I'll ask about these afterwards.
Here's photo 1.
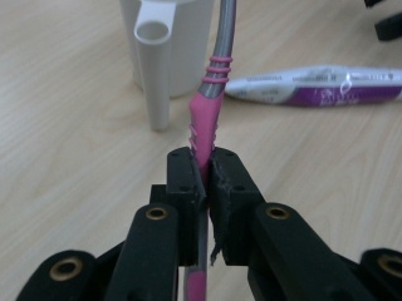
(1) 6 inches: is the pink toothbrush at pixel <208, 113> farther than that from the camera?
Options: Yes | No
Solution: No
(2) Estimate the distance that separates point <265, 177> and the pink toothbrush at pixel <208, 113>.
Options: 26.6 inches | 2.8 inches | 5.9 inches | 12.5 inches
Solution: 5.9 inches
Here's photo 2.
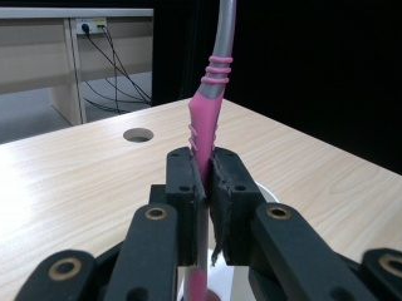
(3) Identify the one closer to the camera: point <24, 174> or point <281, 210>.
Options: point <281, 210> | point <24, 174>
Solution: point <281, 210>
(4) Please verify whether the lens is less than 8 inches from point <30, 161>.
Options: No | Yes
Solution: No
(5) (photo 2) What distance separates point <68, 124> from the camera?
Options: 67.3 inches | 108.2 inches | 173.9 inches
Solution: 67.3 inches
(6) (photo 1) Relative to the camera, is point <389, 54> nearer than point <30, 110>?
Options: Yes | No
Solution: No
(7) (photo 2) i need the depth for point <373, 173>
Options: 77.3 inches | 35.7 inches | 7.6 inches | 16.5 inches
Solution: 16.5 inches
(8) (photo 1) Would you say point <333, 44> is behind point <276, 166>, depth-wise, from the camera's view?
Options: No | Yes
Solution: Yes
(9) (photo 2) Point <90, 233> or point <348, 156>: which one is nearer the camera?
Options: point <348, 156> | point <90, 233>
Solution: point <90, 233>
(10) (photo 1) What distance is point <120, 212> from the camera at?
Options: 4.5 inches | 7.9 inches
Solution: 7.9 inches
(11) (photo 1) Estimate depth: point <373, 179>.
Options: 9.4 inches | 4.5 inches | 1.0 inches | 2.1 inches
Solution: 9.4 inches
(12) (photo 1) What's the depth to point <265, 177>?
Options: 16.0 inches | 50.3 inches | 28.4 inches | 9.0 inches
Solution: 9.0 inches
